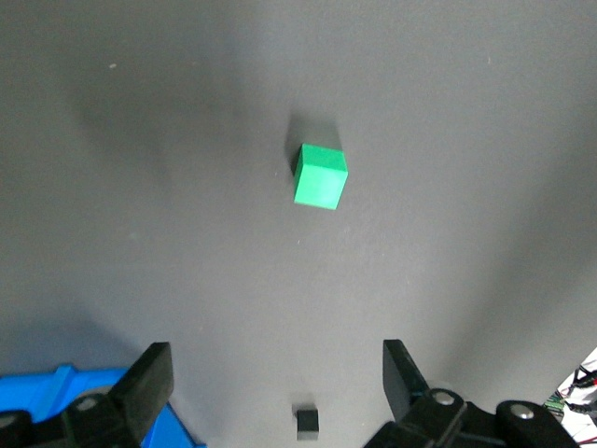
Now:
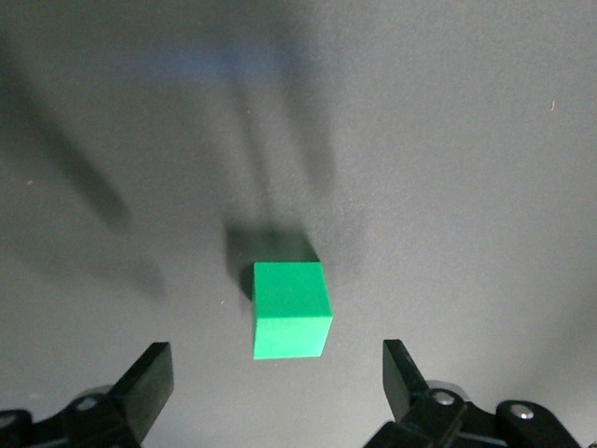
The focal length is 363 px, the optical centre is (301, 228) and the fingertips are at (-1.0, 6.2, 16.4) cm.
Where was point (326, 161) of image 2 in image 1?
[356, 77]
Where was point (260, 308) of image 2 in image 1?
[305, 161]
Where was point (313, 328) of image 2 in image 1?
[334, 180]
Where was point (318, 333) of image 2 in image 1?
[337, 186]
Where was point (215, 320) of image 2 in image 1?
[268, 188]
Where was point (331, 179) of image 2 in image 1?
[357, 90]
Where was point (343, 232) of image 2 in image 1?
[360, 128]
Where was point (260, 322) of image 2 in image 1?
[303, 167]
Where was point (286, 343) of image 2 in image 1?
[316, 191]
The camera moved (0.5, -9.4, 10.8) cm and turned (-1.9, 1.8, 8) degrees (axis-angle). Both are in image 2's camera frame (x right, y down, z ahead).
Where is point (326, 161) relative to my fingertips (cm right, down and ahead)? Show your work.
Same point in image 1: (356, 77)
Lens distortion: small
Without the rotation = (356, 77) rotated by (1.9, -1.8, -8) degrees = (323, 58)
Disparity in y = 58 - 161 = -103 px
Pixels from centre = 58 - 228 = -170 px
Depth = (focal length * move down - pixels from centre * move ahead) / disparity = (363 * (-9.4) - (-170) * 10.8) / (-103) = (-3412.2 - (-1836)) / (-103) = -1576.2 / (-103) = 15.3 cm
Right of the camera = (x - centre x) * depth / focal length = (326 - 301) * 15.3 / 363 = 1.1 cm
Down from the camera = (y - centre y) * depth / focal length = (161 - 228) * 15.3 / 363 = -2.8 cm
From the fingertips = (right, down, depth) - fingertips = (1.1, -2.8, 15.3) - (-1.0, 6.2, 16.4) = (2.1, -9.0, -1.1) cm
Between the fingers? no
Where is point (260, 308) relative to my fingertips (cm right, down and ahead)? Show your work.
Same point in image 1: (305, 161)
Lens distortion: small
Without the rotation = (305, 161) rotated by (1.9, -1.8, -8) degrees = (283, 149)
Disparity in y = 149 - 308 = -159 px
Pixels from centre = 149 - 228 = -79 px
Depth = (focal length * move down - pixels from centre * move ahead) / disparity = (363 * (-9.4) - (-79) * 10.8) / (-159) = (-3412.2 - (-853.2)) / (-159) = -2559 / (-159) = 16.1 cm
Right of the camera = (x - centre x) * depth / focal length = (260 - 301) * 16.1 / 363 = -1.8 cm
Down from the camera = (y - centre y) * depth / focal length = (308 - 228) * 16.1 / 363 = 3.5 cm
From the fingertips = (right, down, depth) - fingertips = (-1.8, 3.5, 16.1) - (-1.0, 6.2, 16.4) = (-0.8, -2.7, -0.3) cm
Between the fingers? no
